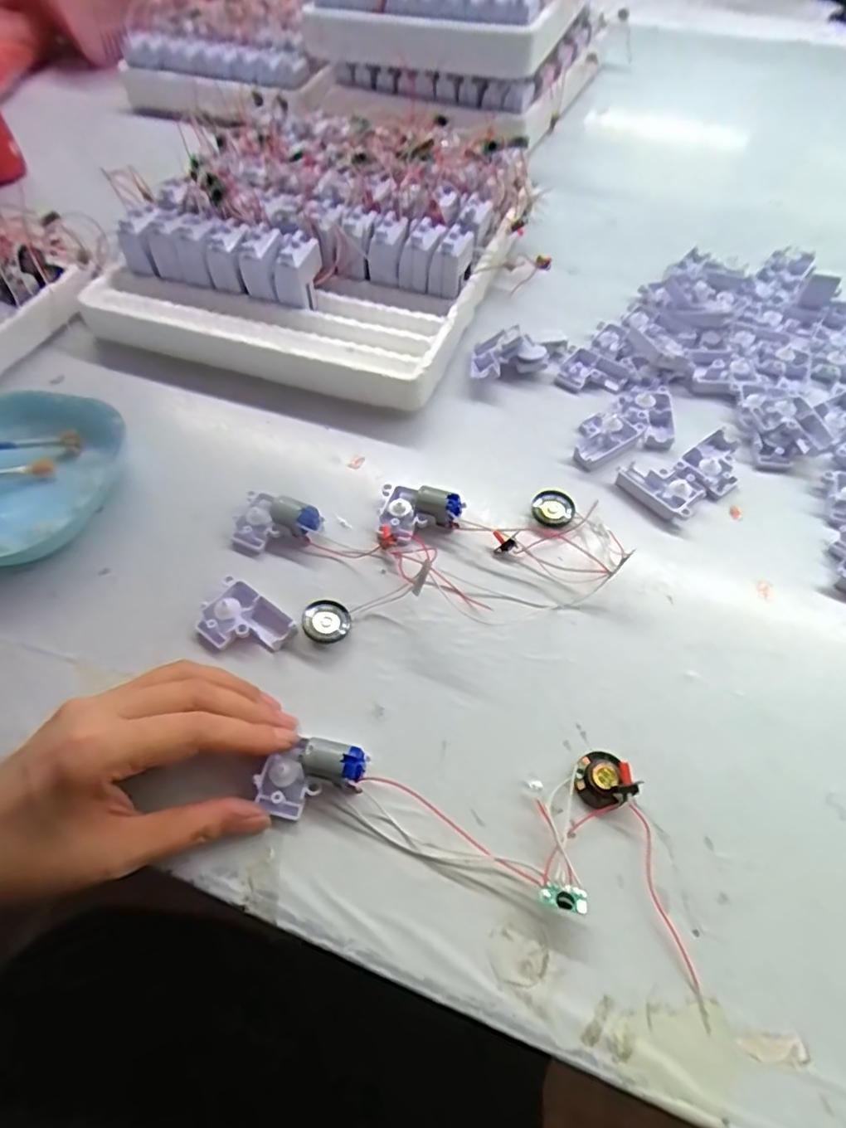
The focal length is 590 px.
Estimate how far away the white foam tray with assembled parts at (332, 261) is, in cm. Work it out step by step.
Edge pixels: (130, 209), (485, 296)
Actual span ≈ 30.2 cm
Apparent span = √((485 - 130)² + (296 - 209)²) = 366 px
Depth = focal length · actual span / apparent span = 590 · 30.2 / 366 = 48.7 cm
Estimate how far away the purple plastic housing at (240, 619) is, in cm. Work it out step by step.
Edge pixels: (212, 599), (278, 650)
Actual span ≈ 4.6 cm
Apparent span = √((278 - 212)² + (650 - 599)²) = 83 px
Depth = focal length · actual span / apparent span = 590 · 4.6 / 83 = 32.7 cm
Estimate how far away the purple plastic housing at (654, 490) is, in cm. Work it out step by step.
Edge pixels: (621, 468), (689, 517)
Actual span ≈ 5.3 cm
Apparent span = √((689 - 621)² + (517 - 468)²) = 84 px
Depth = focal length · actual span / apparent span = 590 · 5.3 / 84 = 37.2 cm
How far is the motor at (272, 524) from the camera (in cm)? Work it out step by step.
Edge pixels: (235, 522), (323, 522)
Actual span ≈ 5.3 cm
Apparent span = 323 - 235 = 88 px
Depth = focal length · actual span / apparent span = 590 · 5.3 / 88 = 35.5 cm
